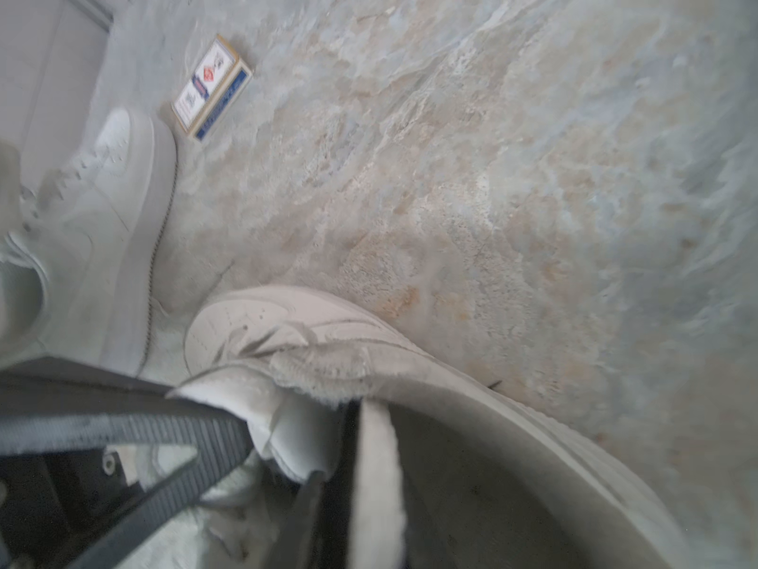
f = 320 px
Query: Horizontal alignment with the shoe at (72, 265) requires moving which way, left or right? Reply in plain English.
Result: To grasp the shoe at (72, 265), the jaws have to slide left.
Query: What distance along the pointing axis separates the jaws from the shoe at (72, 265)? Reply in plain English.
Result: Along the tool axis, the shoe at (72, 265) sits beyond the tool tip by 19.3 cm.
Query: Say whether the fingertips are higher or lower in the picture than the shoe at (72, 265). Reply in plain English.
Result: The fingertips are lower in the picture.
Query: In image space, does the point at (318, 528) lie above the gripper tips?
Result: No.
